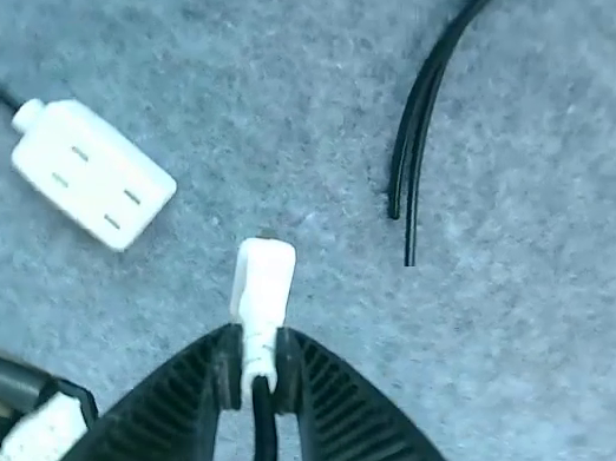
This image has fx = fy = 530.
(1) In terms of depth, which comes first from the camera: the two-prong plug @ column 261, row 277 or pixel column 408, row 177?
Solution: The closer one is the two-prong plug @ column 261, row 277.
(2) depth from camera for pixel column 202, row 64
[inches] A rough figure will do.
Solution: Estimated at 7 in.
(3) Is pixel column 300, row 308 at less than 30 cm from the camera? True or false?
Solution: True.
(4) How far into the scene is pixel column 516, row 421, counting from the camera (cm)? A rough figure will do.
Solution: The camera is 23 cm from pixel column 516, row 421.
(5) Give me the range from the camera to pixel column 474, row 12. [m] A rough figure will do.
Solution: It's about 0.18 m away.
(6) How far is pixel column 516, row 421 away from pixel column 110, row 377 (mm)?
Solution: The distance is about 175 mm.
